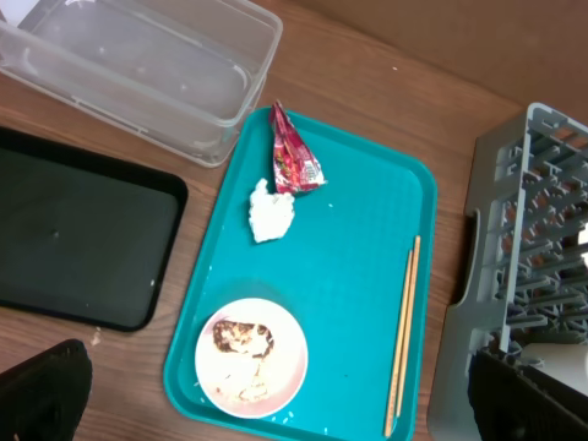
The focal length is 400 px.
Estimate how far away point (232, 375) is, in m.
0.435
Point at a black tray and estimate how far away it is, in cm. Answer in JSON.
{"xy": [33, 222], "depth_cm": 44.6}
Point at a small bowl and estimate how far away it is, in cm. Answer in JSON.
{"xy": [260, 311], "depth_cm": 46.8}
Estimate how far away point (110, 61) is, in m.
0.535
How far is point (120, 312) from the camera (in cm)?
44.1
